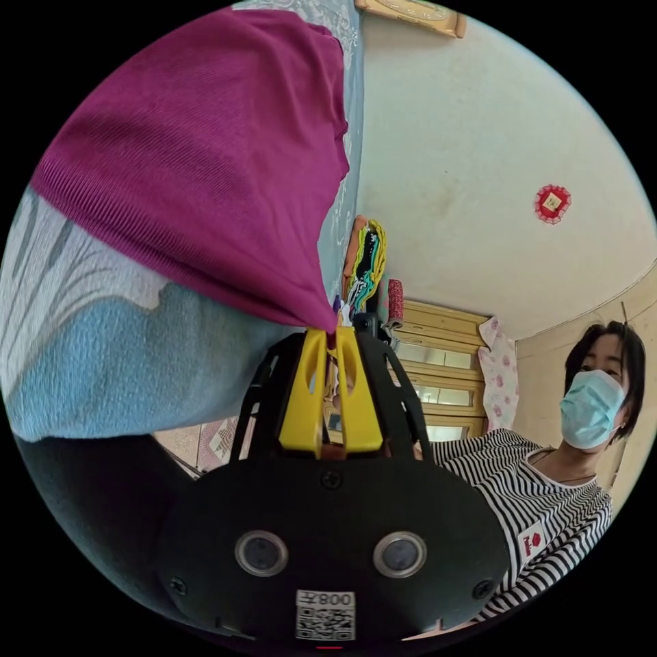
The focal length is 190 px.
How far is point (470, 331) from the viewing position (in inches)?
73.67

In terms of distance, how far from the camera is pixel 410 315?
6.436ft

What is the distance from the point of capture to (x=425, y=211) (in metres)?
0.958

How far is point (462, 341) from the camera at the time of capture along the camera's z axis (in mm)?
1850

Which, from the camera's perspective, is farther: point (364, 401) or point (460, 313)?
point (460, 313)

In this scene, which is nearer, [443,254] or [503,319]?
[443,254]

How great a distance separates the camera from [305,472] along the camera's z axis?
4.8 centimetres

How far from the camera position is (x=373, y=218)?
1.112 meters

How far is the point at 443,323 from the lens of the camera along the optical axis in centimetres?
191.9

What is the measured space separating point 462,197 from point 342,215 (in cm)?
81.1

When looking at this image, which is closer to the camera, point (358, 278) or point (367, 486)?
point (367, 486)

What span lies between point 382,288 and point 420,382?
1063 millimetres

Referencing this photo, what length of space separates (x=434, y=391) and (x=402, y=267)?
4.293ft

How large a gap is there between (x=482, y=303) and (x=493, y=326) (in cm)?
40.2

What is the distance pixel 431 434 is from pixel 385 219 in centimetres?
206.5

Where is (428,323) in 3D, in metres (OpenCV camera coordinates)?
(1.057, -0.118, 1.928)

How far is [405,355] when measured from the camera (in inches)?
75.46

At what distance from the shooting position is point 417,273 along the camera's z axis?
5.167 feet

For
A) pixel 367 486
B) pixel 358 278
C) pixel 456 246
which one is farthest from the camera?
pixel 456 246

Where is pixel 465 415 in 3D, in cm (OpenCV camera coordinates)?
(148.8, 88.9, 169.4)

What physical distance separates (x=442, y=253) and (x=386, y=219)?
539 mm

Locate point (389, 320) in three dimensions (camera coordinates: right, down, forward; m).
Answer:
(0.447, -0.105, 1.429)

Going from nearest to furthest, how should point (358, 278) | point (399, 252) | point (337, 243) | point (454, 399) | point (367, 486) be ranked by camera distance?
point (367, 486)
point (337, 243)
point (358, 278)
point (399, 252)
point (454, 399)
